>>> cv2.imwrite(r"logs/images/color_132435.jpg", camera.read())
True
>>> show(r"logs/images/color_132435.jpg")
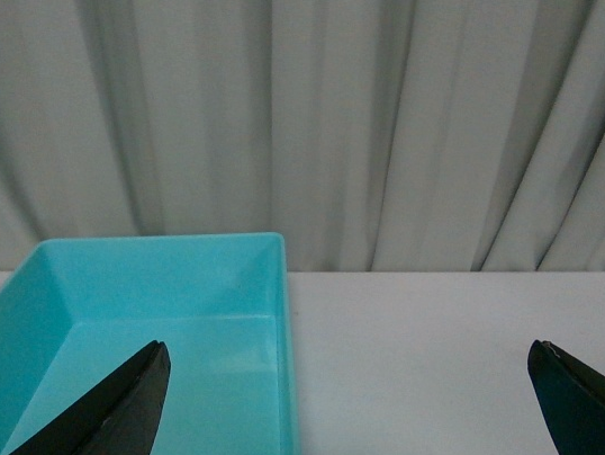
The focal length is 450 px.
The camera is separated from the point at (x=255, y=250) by 0.459 metres.
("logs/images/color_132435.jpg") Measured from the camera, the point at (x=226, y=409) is 0.384 metres away.
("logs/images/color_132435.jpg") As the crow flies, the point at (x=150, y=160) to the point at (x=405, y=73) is 0.278 metres.
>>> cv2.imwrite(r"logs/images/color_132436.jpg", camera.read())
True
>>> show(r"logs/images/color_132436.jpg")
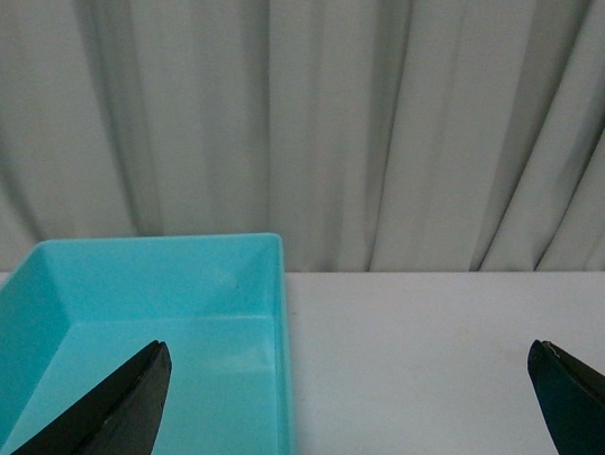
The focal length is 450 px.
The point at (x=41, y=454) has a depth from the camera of 0.064 metres.
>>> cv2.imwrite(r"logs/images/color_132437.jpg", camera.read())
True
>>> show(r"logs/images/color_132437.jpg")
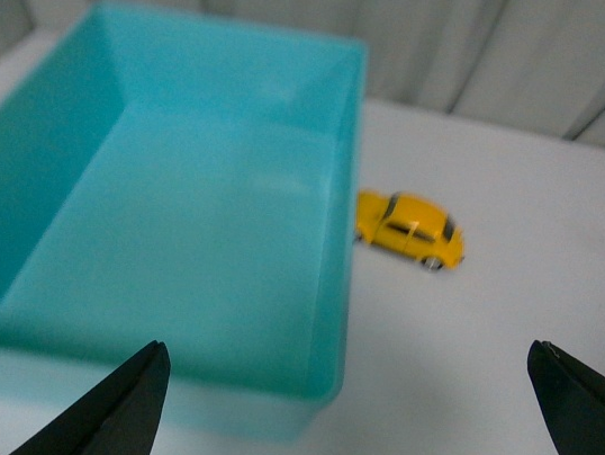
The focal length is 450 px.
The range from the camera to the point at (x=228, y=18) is 0.481 metres.
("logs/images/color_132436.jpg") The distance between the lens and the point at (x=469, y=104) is 0.458 metres.
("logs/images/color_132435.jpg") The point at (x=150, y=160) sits 0.486 metres from the camera.
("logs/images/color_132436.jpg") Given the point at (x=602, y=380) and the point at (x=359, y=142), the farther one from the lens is the point at (x=359, y=142).
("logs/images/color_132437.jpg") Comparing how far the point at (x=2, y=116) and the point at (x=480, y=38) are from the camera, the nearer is the point at (x=2, y=116).
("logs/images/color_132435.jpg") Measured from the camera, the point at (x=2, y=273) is 0.562 metres away.
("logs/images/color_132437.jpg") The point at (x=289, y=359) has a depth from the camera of 0.309 metres.
